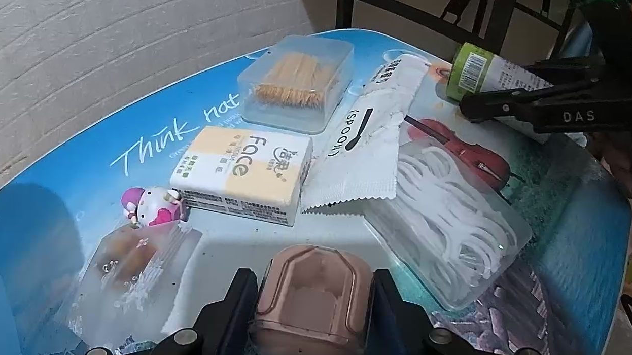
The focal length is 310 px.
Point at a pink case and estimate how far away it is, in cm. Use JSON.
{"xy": [311, 310], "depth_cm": 9.4}
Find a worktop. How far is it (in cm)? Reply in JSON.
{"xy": [567, 259], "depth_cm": 13.3}
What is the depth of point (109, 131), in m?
0.206
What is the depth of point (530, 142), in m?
0.200
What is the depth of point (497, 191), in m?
0.166
